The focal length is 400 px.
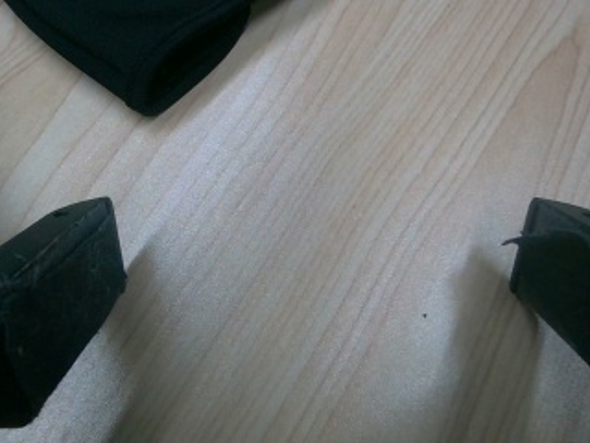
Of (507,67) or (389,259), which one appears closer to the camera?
(389,259)

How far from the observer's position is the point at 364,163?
0.109m

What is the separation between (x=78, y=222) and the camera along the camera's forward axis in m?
0.070

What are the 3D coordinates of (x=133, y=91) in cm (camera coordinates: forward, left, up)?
(10.6, 4.3, 3.5)

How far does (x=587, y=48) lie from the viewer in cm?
12.7

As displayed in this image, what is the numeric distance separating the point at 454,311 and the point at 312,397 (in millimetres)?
39

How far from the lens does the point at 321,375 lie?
89 millimetres

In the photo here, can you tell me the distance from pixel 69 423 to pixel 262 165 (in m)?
0.074

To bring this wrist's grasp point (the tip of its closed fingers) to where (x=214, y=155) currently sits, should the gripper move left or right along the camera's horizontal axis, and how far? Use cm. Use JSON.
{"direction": "left", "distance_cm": 2.5}

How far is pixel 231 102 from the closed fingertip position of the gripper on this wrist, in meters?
0.038

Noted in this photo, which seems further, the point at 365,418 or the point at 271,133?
the point at 271,133

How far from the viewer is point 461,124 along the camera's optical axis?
0.376 feet

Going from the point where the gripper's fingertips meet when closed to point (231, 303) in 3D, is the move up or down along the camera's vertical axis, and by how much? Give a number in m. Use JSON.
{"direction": "down", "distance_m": 0.024}

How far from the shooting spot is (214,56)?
0.118 metres

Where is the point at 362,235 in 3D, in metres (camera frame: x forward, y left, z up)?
(0.101, -0.017, -0.003)

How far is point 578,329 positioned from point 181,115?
106 millimetres

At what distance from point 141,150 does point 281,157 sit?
3.9cm

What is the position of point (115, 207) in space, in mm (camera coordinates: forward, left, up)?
(103, 47, 4)

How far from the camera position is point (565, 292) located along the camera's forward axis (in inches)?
2.95

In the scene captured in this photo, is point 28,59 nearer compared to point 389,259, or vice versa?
point 389,259

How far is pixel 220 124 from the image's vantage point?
0.371 ft

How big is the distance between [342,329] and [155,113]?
0.077 metres

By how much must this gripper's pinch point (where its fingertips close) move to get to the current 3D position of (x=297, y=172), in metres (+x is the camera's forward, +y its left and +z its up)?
(0.000, 0.003, 0.009)

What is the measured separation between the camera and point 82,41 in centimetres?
10.9

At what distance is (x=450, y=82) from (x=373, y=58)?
0.024 metres
